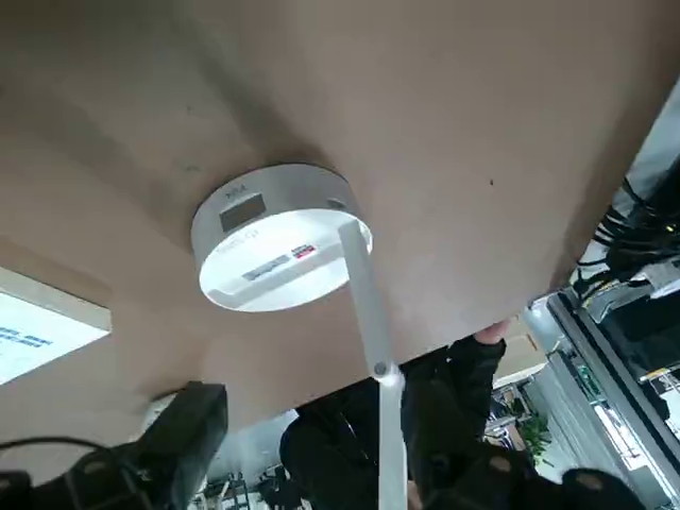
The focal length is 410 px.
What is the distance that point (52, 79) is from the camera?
0.541ft

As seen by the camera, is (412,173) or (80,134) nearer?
(80,134)

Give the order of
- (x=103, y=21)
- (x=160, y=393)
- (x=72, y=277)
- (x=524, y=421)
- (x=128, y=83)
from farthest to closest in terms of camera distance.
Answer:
(x=524, y=421) > (x=160, y=393) > (x=72, y=277) > (x=128, y=83) > (x=103, y=21)

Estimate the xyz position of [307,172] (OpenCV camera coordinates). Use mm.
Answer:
(-21, -52, 247)

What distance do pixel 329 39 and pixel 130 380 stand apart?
392mm

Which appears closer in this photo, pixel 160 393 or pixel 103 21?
pixel 103 21

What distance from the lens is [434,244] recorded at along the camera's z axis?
394 millimetres

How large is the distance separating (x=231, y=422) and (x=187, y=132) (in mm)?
593

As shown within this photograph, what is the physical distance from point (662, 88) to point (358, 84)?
250mm

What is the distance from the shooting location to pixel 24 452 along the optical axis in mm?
489

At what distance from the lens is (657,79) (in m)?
0.29

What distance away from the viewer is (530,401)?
4.70 metres

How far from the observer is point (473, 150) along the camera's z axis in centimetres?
29.3

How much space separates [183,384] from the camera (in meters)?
0.48

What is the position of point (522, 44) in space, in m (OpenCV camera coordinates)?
(0.100, -0.120, 0.228)

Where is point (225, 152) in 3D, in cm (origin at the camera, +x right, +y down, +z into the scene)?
(-6.4, -5.8, 22.4)

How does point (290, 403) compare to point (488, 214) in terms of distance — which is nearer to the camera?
point (488, 214)

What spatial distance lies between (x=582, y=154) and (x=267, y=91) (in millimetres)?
281

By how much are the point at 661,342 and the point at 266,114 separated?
179.13 inches

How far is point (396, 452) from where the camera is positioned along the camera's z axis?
217 mm

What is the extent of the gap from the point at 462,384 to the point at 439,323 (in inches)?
23.84

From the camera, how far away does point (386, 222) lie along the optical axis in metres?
0.33

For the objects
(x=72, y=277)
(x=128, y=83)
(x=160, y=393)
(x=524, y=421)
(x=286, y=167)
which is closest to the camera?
(x=128, y=83)
